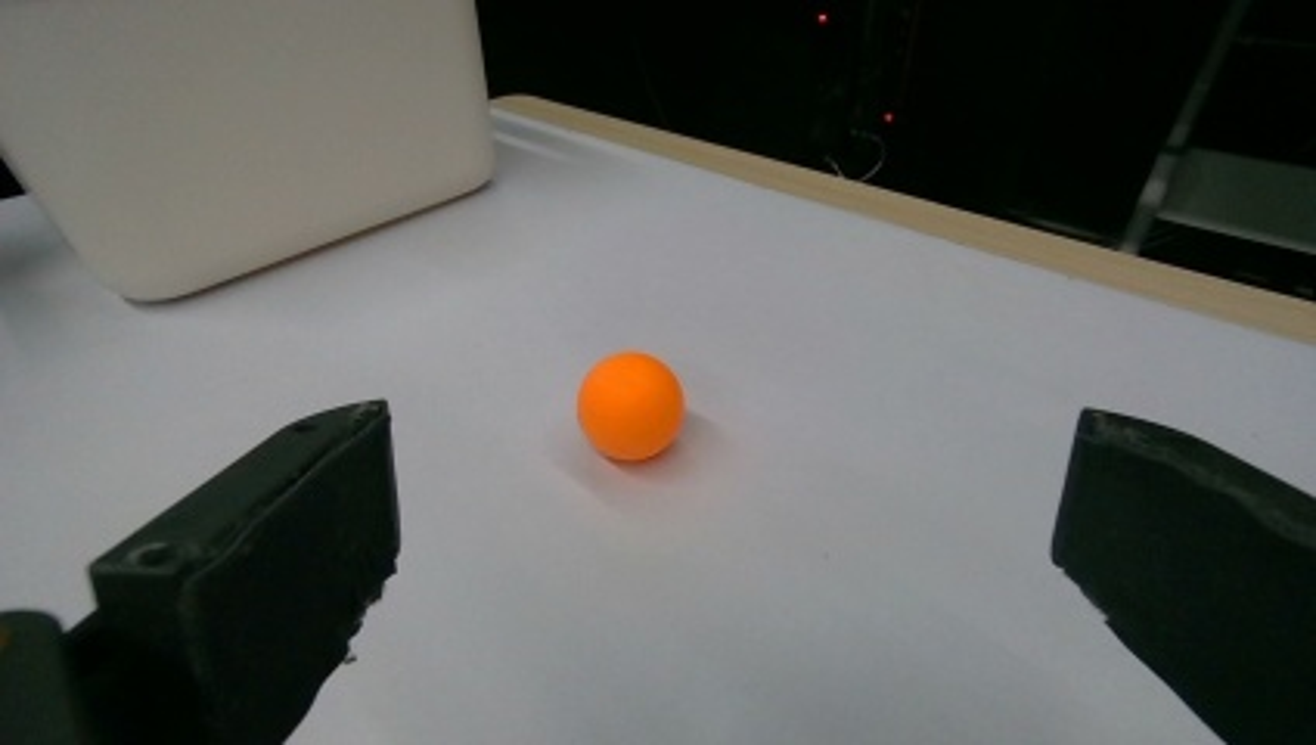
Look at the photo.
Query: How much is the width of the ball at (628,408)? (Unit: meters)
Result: Approx. 0.039 m.
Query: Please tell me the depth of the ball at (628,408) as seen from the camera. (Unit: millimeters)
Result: Approx. 235 mm.
